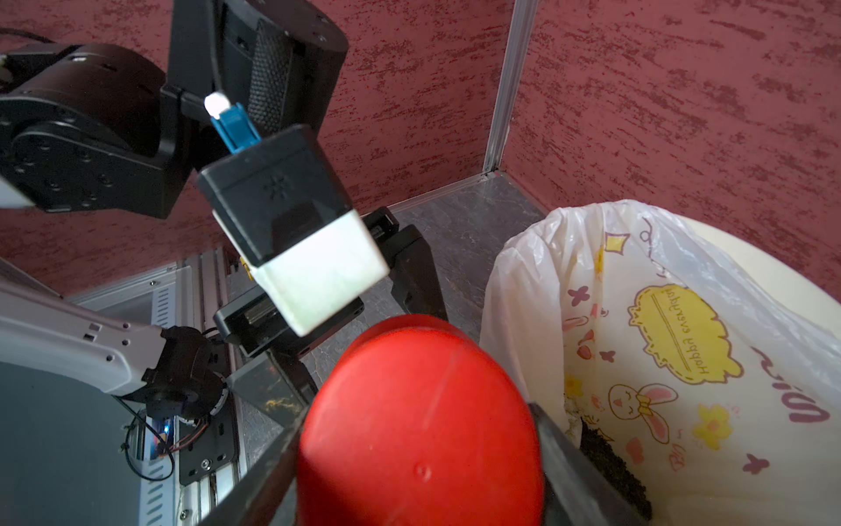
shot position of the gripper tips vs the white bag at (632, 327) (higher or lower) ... lower
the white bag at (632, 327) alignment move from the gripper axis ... right 8.7 inches, down 4.2 inches
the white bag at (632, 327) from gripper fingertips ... 12.0 inches
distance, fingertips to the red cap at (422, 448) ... 1.0 inches
